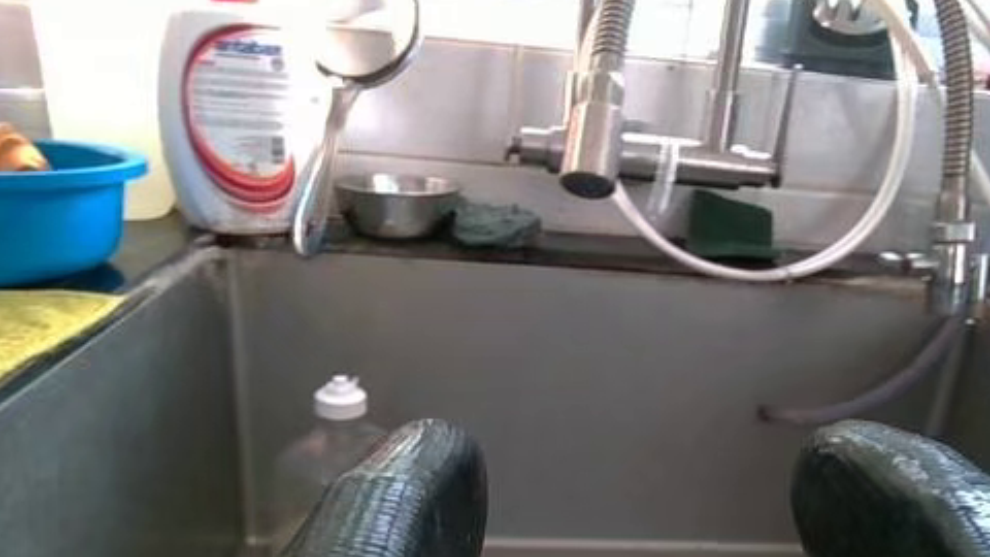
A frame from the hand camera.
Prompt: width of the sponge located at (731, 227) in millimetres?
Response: 61mm

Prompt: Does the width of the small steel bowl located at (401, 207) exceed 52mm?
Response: yes

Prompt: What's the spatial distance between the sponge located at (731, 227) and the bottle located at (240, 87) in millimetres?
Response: 332mm

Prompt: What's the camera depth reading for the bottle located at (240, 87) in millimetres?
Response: 492mm

